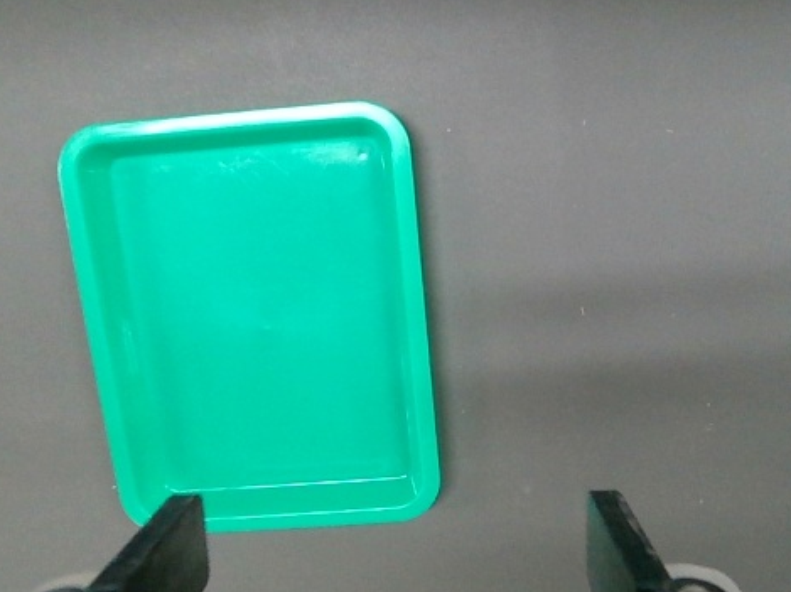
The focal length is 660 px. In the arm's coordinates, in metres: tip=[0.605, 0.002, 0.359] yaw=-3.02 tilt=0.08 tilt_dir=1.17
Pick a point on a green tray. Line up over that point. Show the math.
Green tray: at (245, 243)
Going straight down, the gripper lands at: (445, 295)
Gap right in the picture ≈ -0.159 m
Gap up in the picture ≈ 0.045 m
Picture right, in the arm's axes = (cos(yaw), sin(yaw)) = (cos(-3.02), sin(-3.02)) = (-0.993, -0.121)
Picture up, in the arm's axes = (-sin(yaw), cos(yaw)) = (0.121, -0.993)
Move = gap right × picture right + gap up × picture up = -0.159 × (-0.993, -0.121) + 0.045 × (0.121, -0.993) = (0.163, -0.025) m
New position = tip + move = (0.605, 0.002) + (0.163, -0.025) = (0.768, -0.023) m
Distance to move = √(0.163² + (-0.025)²) = 0.165 m
Already lined up (within 0.02 m)? 0.165 ≥ 0.02, so no
